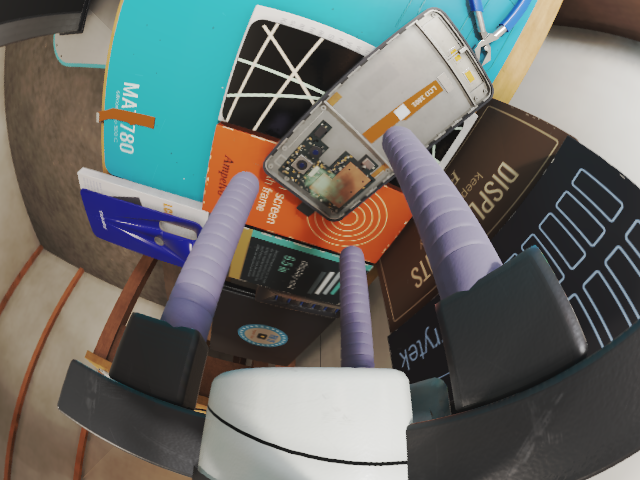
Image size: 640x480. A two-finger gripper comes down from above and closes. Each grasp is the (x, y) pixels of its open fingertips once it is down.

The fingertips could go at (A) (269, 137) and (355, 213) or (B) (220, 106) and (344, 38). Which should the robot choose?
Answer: A

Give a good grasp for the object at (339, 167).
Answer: [[322, 70], [352, 98]]

